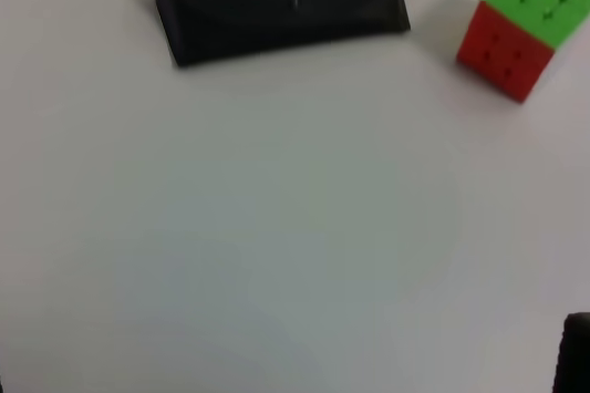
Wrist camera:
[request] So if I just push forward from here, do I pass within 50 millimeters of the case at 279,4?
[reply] yes
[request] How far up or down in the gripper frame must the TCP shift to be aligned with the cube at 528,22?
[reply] Offset is 22 millimeters up.
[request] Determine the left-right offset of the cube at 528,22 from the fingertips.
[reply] Approximately 143 millimeters to the right.
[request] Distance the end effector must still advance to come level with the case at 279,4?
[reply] Around 324 millimeters to go.
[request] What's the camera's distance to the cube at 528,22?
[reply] The cube at 528,22 sits about 363 millimeters away.
